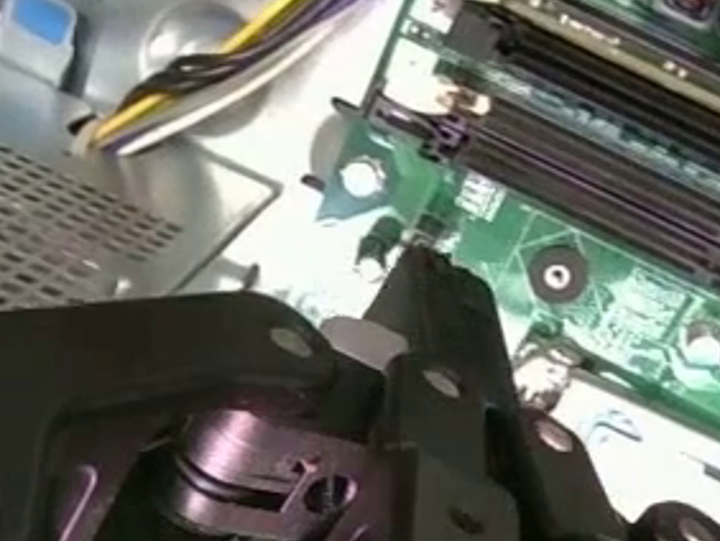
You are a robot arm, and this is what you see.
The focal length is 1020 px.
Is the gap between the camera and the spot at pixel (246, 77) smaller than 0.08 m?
no
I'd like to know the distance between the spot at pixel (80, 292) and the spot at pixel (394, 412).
61 mm
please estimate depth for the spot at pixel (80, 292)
150 mm
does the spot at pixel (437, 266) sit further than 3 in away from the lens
yes
